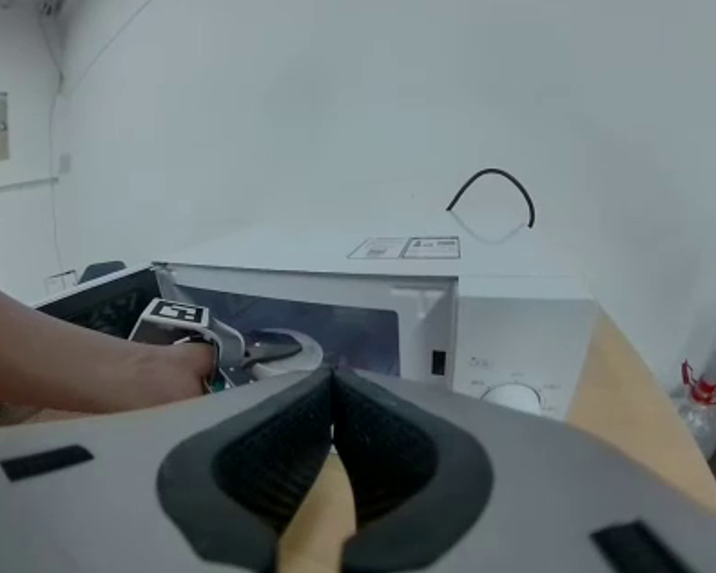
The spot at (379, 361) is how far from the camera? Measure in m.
0.422 metres
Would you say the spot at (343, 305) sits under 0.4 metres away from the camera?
yes
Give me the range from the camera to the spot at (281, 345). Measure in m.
0.318 metres
